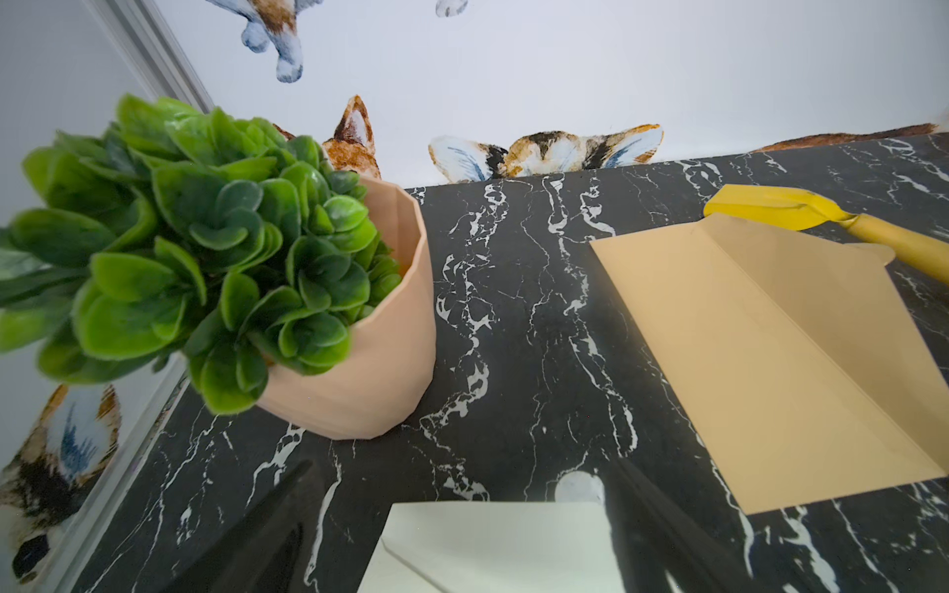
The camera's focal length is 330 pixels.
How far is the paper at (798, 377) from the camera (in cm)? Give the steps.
True span: about 21.2 cm
Edge pixels: (722, 214), (853, 493)
Apparent span = sqrt((853 - 722)^2 + (493 - 214)^2) = 308 px
Distance from the camera = focal length * true span / apparent span = 330 * 21.2 / 308 = 22.7 cm
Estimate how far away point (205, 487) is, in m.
0.223
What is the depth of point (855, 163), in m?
0.353
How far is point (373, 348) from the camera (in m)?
0.151
